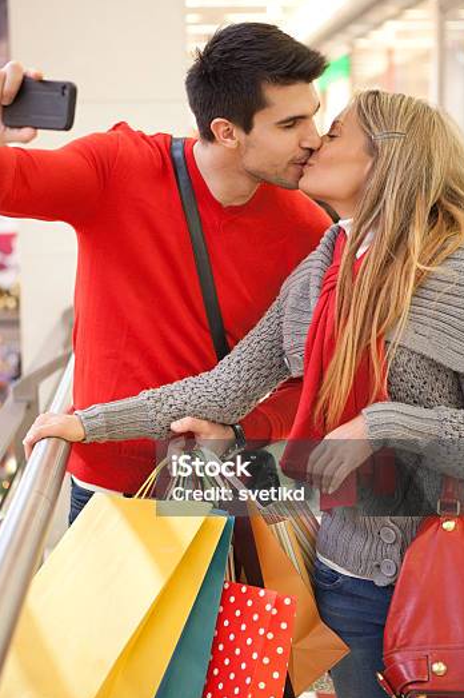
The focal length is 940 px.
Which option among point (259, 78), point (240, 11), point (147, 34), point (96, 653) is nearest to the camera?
point (96, 653)

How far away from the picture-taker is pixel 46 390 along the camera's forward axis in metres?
4.24

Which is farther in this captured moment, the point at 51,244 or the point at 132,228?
the point at 51,244

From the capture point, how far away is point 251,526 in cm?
125

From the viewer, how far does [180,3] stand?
12.8 ft

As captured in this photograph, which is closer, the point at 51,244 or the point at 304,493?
the point at 304,493

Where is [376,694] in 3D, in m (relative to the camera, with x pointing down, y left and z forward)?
(0.52, -0.22, 1.44)

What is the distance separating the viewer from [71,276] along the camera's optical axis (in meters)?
4.07

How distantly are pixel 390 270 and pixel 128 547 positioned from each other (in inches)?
20.7

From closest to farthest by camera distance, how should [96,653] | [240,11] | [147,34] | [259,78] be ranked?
1. [96,653]
2. [259,78]
3. [147,34]
4. [240,11]

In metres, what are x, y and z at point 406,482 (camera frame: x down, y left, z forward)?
(0.18, -0.23, 1.25)

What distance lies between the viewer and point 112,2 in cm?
388

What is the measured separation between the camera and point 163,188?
1.84m

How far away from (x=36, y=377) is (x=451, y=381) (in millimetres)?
1765

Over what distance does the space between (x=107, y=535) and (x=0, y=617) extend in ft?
1.05

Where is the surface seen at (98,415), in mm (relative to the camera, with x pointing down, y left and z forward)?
(105, 211, 1482)

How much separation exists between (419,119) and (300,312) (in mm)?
345

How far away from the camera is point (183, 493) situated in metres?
1.25

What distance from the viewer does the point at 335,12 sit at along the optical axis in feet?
43.6

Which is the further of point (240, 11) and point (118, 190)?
point (240, 11)

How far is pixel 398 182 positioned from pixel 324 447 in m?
0.40

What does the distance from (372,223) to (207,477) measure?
1.46 feet

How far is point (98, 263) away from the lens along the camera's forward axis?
185 centimetres
